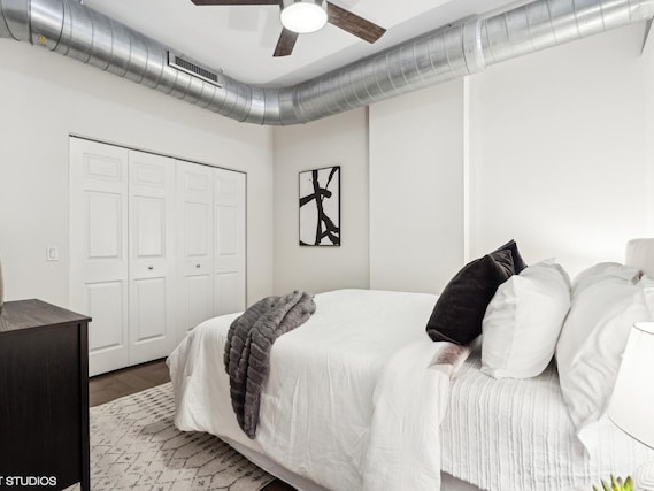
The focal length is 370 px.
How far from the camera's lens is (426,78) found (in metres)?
2.86

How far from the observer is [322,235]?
4.20 meters

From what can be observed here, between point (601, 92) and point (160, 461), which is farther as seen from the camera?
point (601, 92)

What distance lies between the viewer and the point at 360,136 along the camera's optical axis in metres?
3.91

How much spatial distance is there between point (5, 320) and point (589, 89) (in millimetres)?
3764

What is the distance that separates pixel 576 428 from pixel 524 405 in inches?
5.5

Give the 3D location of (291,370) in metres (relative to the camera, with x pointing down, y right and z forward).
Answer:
(0.53, -0.15, 1.57)

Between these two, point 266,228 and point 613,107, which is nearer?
point 613,107

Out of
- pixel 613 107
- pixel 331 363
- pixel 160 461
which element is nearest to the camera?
pixel 331 363

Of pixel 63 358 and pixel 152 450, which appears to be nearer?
pixel 63 358

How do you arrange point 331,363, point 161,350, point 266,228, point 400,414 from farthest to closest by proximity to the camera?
point 266,228 > point 161,350 > point 331,363 > point 400,414

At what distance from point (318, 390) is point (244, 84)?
317 cm

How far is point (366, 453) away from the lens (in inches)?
49.5

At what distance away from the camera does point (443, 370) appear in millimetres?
1251

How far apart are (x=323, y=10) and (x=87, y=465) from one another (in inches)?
96.8

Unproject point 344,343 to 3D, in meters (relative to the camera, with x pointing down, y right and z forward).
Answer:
(0.43, 0.08, 1.61)

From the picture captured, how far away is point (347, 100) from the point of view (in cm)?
331

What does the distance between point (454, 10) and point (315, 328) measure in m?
2.57

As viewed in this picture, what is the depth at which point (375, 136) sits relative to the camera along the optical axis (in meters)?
3.66

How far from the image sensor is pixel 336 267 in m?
4.12

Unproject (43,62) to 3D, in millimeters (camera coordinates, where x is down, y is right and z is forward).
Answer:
(-1382, -2147, 2805)

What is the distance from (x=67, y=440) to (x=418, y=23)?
3.40 metres

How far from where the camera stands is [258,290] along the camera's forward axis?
4522 millimetres
